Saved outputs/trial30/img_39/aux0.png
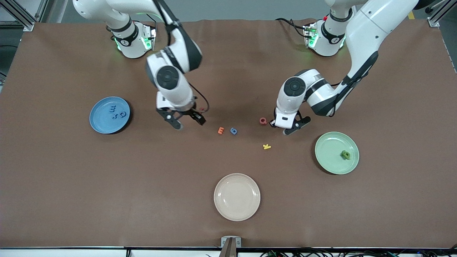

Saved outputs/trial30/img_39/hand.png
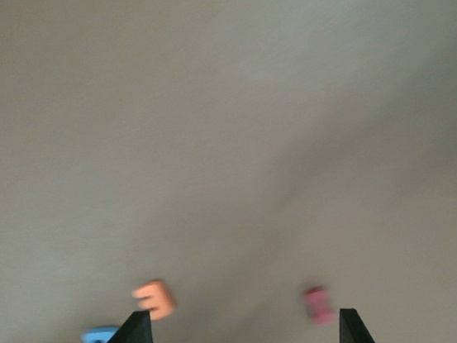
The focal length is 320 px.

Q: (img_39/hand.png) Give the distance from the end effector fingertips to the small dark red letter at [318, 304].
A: roughly 135 millimetres
